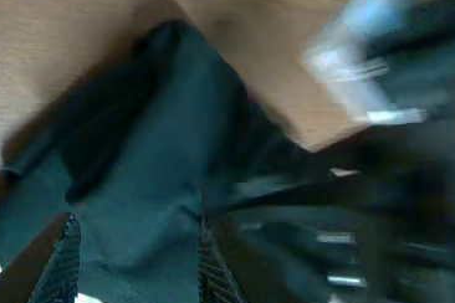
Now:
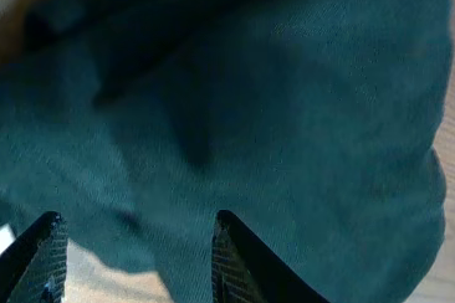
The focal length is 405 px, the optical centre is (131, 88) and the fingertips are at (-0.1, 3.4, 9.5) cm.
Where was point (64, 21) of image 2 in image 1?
[19, 168]
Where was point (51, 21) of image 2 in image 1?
[13, 168]
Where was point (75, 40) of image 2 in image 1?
[37, 167]
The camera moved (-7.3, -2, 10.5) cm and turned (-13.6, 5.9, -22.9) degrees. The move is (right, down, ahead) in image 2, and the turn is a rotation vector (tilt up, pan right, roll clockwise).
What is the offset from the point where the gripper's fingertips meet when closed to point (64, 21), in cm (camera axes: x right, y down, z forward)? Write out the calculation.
Same point in image 1: (19, 168)
Lens distortion: small
Corrected for the turn = (19, 168) rotated by (13.6, -5.9, 22.9) degrees = (-30, 15)
Parallax in x = -30 - 64 = -94 px
Pixels from centre = -30 - 131 = -161 px
Depth = (focal length × move right - pixels from centre × move ahead) / parallax = (405 × (-7.3) - (-161) × 10.5) / (-94) = (-2956.5 - (-1690.5)) / (-94) = -1266 / (-94) = 13.5 cm
Right of the camera = (x - centre x) × depth / focal length = (64 - 131) × 13.5 / 405 = -2.2 cm
Down from the camera = (y - centre y) × depth / focal length = (21 - 88) × 13.5 / 405 = -2.2 cm
Offset = (right, down, depth) - fingertips = (-2.2, -2.2, 13.5) - (-0.1, 3.4, 9.5) = (-2.1, -5.6, 4.0) cm
Between the fingers? no
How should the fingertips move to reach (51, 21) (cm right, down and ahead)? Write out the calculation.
Same point in image 1: (13, 168)
Lens distortion: small
Corrected for the turn = (13, 168) rotated by (13.6, -5.9, 22.9) degrees = (-36, 12)
Parallax in x = -36 - 51 = -87 px
Pixels from centre = -36 - 131 = -167 px
Depth = (focal length × move right - pixels from centre × move ahead) / parallax = (405 × (-7.3) - (-167) × 10.5) / (-87) = (-2956.5 - (-1753.5)) / (-87) = -1203 / (-87) = 13.8 cm
Right of the camera = (x - centre x) × depth / focal length = (51 - 131) × 13.8 / 405 = -2.7 cm
Down from the camera = (y - centre y) × depth / focal length = (21 - 88) × 13.8 / 405 = -2.3 cm
Offset = (right, down, depth) - fingertips = (-2.7, -2.3, 13.8) - (-0.1, 3.4, 9.5) = (-2.6, -5.7, 4.3) cm
Between the fingers? no
